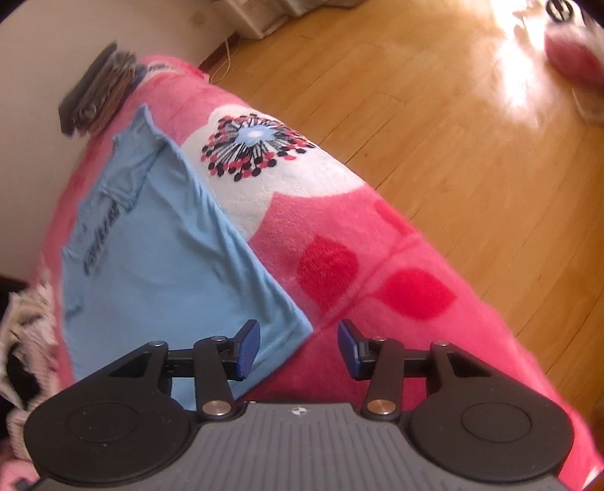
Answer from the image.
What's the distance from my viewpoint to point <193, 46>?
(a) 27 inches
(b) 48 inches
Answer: (b) 48 inches
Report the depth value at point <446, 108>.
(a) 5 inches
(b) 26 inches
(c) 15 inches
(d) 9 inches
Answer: (b) 26 inches
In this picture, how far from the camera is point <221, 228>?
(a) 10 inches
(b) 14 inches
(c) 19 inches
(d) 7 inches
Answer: (a) 10 inches
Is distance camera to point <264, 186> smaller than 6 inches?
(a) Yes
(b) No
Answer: (b) No
